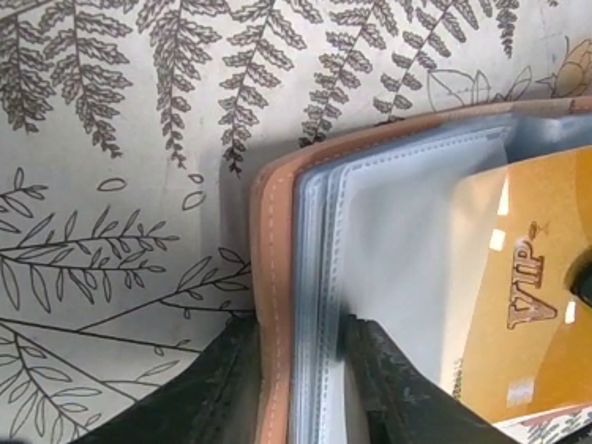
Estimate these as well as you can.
Of the spot at pixel (479, 441) and the spot at pixel (281, 106), the camera is closer to the spot at pixel (479, 441).
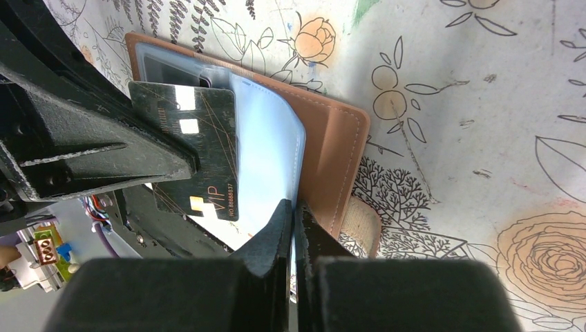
Of the spot at pixel (472, 256) and the spot at pixel (359, 222), the camera is closer to the spot at pixel (472, 256).
